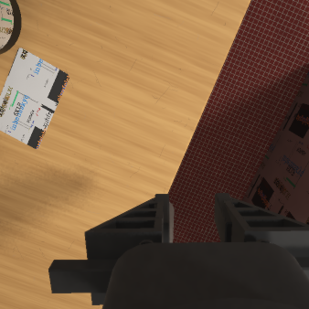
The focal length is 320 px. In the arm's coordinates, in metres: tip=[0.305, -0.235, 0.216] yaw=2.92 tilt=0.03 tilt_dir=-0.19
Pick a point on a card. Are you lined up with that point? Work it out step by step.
Card: at (29, 98)
Spot straight below the gripper: (185, 130)
Offset right in the image ≈ -0.155 m
Offset up in the image ≈ 0.034 m
Image right, in the arm's axes = (cos(yaw), sin(yaw)) = (cos(2.92), sin(2.92)) = (-0.976, 0.220)
Image up, in the arm's axes = (-sin(yaw), cos(yaw)) = (-0.220, -0.976)
Move = offset right × image right + offset up × image up = -0.155 × (-0.976, 0.220) + 0.034 × (-0.220, -0.976) = (0.144, -0.067) m
Target = tip + move = (0.305, -0.235) + (0.144, -0.067) = (0.449, -0.302) m
Length of the move = √(0.144² + (-0.067)²) = 0.159 m
Lined up (within 0.02 m)? 0.159 ≥ 0.02, so no
